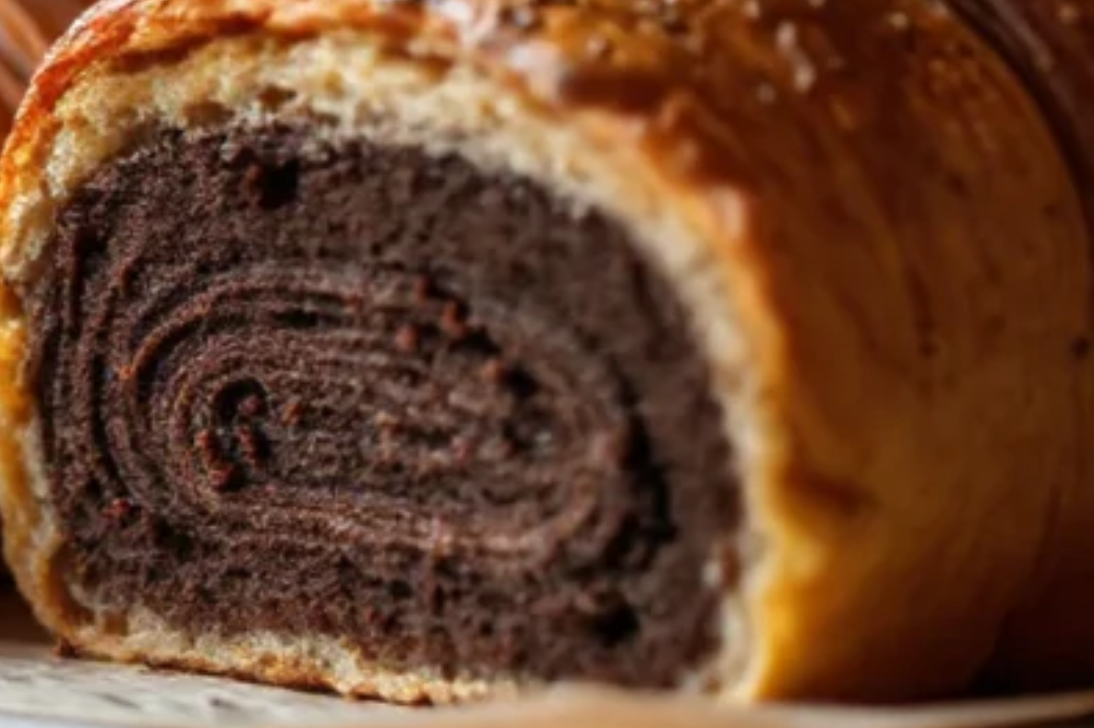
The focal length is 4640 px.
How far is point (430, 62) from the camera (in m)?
0.33
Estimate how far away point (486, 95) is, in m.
0.33
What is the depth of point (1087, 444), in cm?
33.5
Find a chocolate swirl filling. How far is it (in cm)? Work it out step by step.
Location: (378, 411)
Endpoints: (34, 289), (727, 543)
Size in the image = √((727 − 34)² + (543 − 289)²) = 738 px
Physical size ≈ 5.5 cm
Depth = focal length × physical size / size in the image = 4640 × 5.5 / 738 = 34.6 cm
